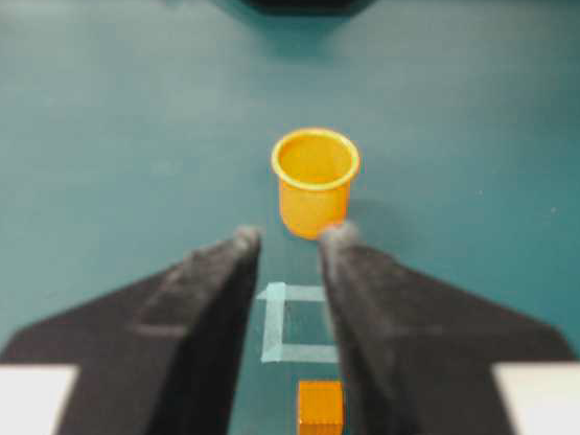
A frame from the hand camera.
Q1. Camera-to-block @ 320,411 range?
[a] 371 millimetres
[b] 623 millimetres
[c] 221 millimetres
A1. [a] 371 millimetres

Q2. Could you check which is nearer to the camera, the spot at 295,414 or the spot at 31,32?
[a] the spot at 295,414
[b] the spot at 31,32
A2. [a] the spot at 295,414

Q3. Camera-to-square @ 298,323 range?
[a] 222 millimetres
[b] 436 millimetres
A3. [b] 436 millimetres

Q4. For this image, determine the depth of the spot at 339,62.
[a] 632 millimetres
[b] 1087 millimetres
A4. [a] 632 millimetres

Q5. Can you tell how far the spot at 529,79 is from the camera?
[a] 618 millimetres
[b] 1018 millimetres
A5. [a] 618 millimetres

